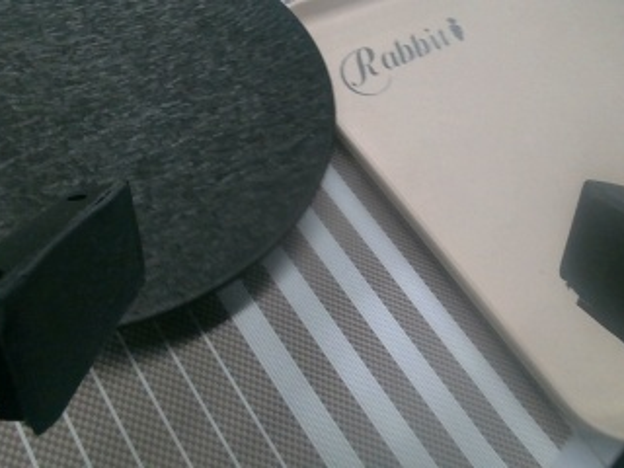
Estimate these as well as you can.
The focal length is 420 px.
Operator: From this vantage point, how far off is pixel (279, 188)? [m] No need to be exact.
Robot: about 0.17 m
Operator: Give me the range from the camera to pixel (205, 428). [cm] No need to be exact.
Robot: about 15 cm
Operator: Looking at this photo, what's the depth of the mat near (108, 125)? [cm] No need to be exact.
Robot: about 18 cm
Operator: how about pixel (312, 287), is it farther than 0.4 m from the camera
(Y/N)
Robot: N
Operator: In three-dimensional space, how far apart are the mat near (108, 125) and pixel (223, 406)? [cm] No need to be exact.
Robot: about 13 cm
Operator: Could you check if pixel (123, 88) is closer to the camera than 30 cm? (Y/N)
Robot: Y
